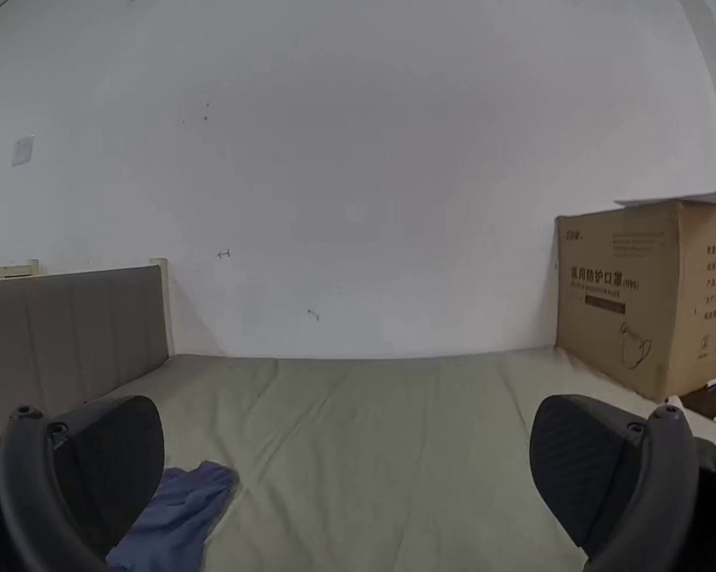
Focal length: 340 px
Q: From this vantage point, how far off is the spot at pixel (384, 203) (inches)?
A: I'd say 44.9 in.
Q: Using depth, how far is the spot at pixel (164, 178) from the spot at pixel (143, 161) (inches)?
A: Looks like 5.7 in.
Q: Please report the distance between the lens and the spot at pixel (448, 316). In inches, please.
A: About 46.5 in.
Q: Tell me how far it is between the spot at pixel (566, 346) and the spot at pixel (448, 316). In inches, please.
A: approx 18.5 in
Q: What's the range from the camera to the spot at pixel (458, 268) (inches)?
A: The camera is 45.7 in from the spot at pixel (458, 268).
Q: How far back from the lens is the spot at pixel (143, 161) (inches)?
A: 44.8 in.
